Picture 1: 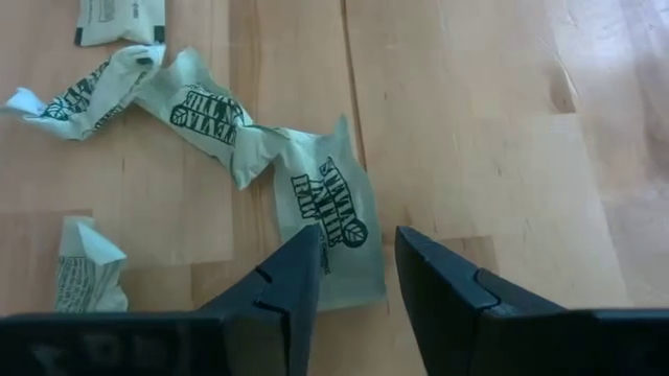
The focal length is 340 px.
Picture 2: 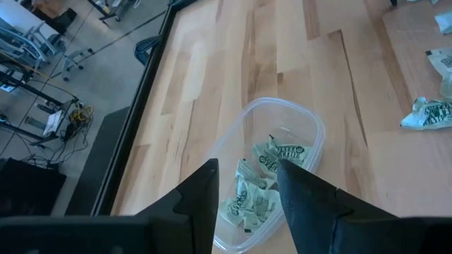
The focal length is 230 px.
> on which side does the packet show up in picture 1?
left
